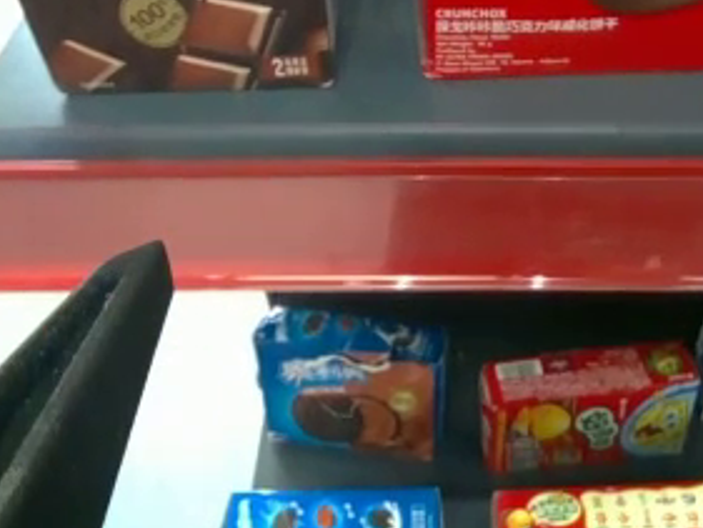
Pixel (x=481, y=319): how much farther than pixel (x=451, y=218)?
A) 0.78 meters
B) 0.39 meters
B) 0.39 meters
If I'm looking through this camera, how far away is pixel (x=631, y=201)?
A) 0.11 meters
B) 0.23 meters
B) 0.23 meters
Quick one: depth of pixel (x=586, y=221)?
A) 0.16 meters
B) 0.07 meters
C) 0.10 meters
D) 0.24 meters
D) 0.24 meters
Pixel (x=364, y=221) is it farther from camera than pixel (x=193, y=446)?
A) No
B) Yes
A) No
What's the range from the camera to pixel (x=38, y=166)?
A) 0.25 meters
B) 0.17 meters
A) 0.25 meters
